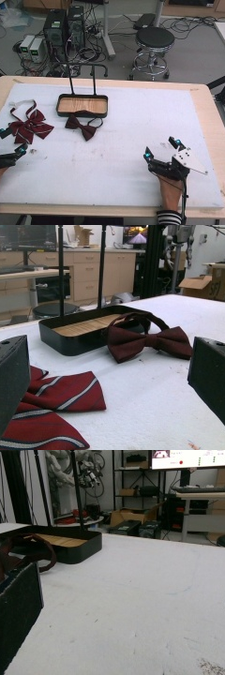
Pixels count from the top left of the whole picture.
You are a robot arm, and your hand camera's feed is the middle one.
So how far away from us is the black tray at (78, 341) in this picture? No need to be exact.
28 cm.
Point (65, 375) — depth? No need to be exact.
24 cm.
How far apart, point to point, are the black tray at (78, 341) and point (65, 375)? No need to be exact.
6 cm.
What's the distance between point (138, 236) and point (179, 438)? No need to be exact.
382 cm.
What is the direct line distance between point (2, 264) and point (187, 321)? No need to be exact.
234 cm.
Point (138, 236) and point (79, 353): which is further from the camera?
Point (138, 236).
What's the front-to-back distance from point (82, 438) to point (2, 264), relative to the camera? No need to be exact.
201 cm.
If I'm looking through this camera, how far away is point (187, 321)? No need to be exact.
47 cm.
